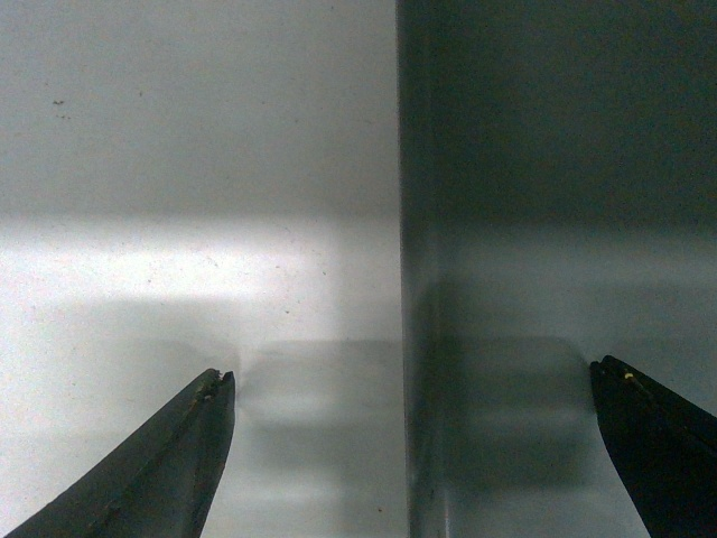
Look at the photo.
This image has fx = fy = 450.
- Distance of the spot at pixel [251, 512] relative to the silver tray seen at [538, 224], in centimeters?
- I get 9.6 centimeters.
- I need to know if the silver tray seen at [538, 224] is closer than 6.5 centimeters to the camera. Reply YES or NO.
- NO
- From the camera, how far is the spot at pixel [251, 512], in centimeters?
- I'd estimate 10.4 centimeters.
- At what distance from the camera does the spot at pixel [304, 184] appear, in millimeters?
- I'd estimate 112 millimeters.
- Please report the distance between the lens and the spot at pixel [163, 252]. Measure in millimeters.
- The depth is 110 millimeters.
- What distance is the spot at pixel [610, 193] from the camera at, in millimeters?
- Depth: 111 millimeters.
